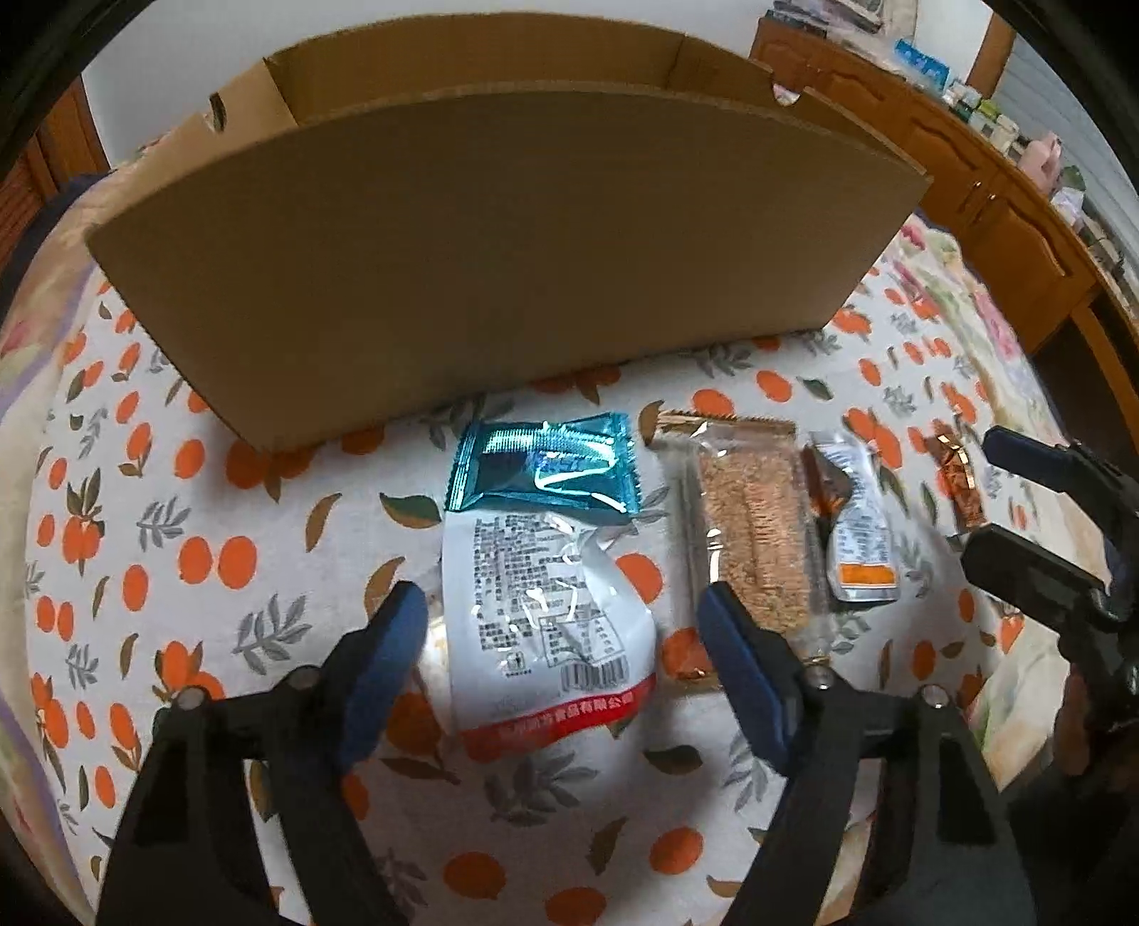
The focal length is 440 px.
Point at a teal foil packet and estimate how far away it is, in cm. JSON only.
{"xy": [544, 467], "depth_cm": 15.0}
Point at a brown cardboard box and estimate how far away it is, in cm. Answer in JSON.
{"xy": [497, 263], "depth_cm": 11.0}
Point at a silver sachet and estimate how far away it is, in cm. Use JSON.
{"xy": [862, 535], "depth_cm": 15.5}
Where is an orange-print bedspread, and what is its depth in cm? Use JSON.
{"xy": [213, 556], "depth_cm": 13.2}
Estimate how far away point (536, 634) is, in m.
0.118
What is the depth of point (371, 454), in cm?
16.0
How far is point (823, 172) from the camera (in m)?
0.105
